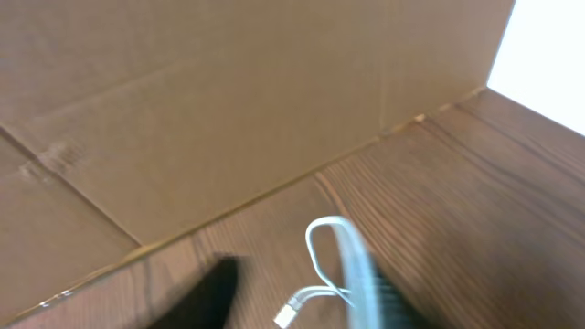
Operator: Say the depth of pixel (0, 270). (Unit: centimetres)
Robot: 33.3
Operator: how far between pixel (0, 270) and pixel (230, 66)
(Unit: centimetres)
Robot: 34.8
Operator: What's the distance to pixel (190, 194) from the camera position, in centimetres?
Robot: 37.8
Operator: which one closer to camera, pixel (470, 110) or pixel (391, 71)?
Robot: pixel (391, 71)
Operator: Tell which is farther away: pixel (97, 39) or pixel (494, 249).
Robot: pixel (494, 249)
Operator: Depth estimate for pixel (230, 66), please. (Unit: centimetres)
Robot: 29.5
